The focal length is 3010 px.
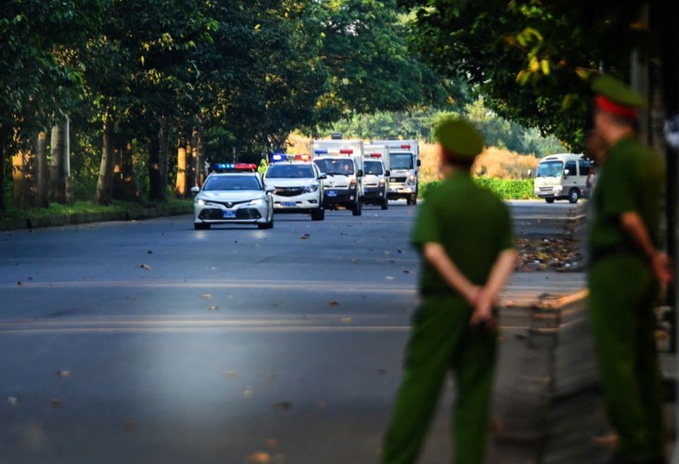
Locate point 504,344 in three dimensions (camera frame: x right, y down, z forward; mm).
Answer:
(1355, 918, 24666)

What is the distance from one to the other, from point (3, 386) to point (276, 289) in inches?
609

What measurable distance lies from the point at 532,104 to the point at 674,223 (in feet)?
183

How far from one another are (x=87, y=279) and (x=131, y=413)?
20.8 m

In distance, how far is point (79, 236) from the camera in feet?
213

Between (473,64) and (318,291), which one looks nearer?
(318,291)

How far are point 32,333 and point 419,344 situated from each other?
14.7 metres

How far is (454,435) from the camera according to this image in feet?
39.5

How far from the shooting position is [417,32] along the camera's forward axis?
6659cm

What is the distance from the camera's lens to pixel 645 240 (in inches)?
500

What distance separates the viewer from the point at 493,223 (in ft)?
39.4

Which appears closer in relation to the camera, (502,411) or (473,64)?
(502,411)

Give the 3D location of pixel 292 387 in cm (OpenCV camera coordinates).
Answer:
(-31, 104, 2009)

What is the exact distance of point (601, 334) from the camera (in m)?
12.7

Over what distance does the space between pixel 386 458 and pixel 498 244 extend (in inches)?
38.3

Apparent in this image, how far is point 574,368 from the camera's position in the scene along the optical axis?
2081 centimetres

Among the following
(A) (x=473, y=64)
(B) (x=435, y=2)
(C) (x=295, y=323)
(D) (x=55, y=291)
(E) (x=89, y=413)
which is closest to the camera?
(E) (x=89, y=413)

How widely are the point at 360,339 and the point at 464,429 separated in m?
13.7

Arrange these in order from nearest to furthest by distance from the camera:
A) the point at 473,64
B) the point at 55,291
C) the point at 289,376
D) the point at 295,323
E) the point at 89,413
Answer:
the point at 89,413, the point at 289,376, the point at 295,323, the point at 55,291, the point at 473,64

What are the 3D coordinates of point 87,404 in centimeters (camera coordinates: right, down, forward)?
(-156, 107, 1861)

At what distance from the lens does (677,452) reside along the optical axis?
1310cm

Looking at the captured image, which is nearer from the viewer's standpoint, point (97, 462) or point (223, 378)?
point (97, 462)

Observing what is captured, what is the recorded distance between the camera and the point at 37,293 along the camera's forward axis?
34514mm
